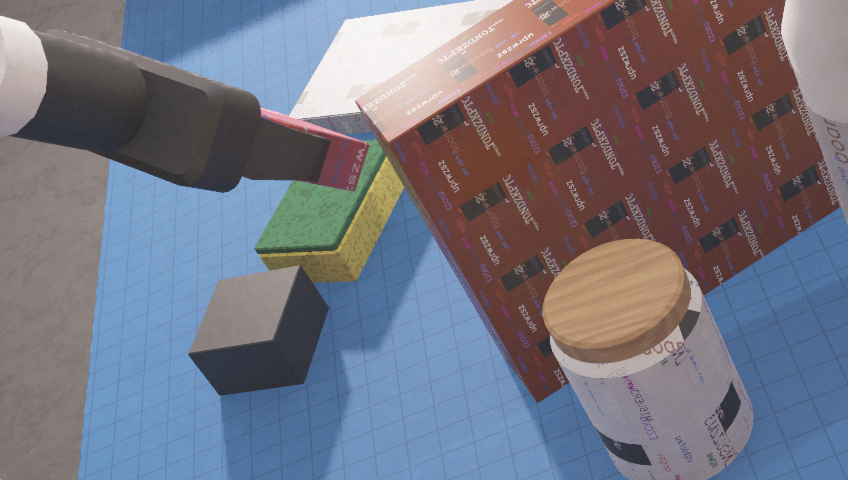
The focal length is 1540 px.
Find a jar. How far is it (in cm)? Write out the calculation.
Position in the image: (648, 362)
Edge pixels: (577, 396), (719, 332)
Apparent size = √((719 - 577)² + (396 - 332)²) = 156 px
Real size ≈ 7.7 cm
Distance from the camera = focal length × real size / apparent size = 1540 × 7.7 / 156 = 76.0 cm
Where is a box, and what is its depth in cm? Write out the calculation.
Position in the image: (259, 331)
Edge pixels: (194, 339), (324, 321)
Apparent size = √((324 - 194)² + (339 - 321)²) = 131 px
Real size ≈ 8.6 cm
Distance from the camera = focal length × real size / apparent size = 1540 × 8.6 / 131 = 101.1 cm
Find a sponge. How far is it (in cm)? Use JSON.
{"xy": [332, 223], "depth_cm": 103.2}
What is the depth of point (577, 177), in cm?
81.4
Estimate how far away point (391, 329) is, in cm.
98.6
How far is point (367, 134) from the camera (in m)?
1.162
